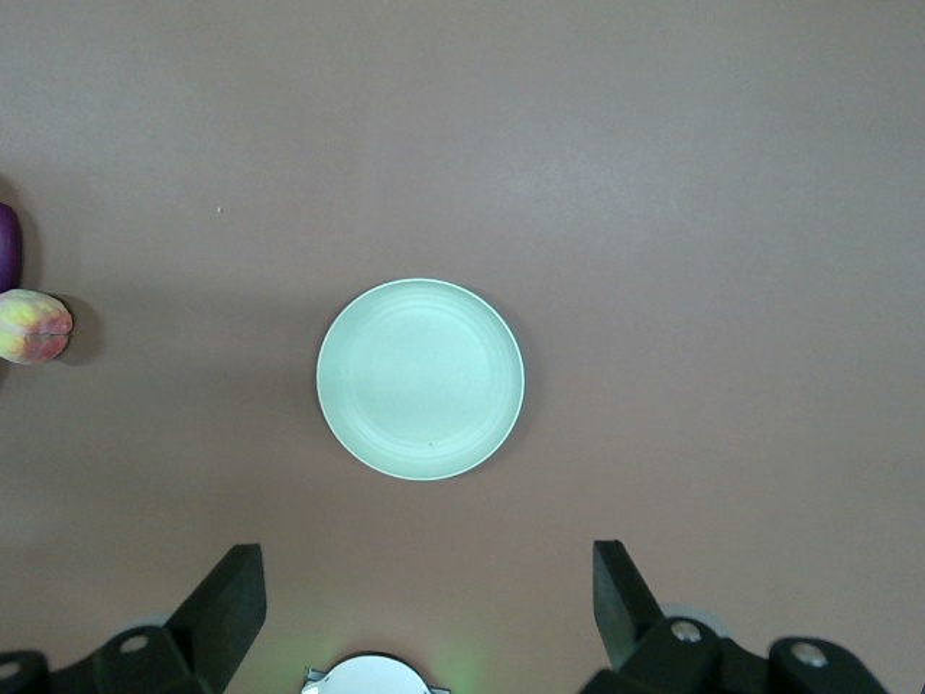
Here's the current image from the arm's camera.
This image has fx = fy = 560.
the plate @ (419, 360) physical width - 223 millimetres
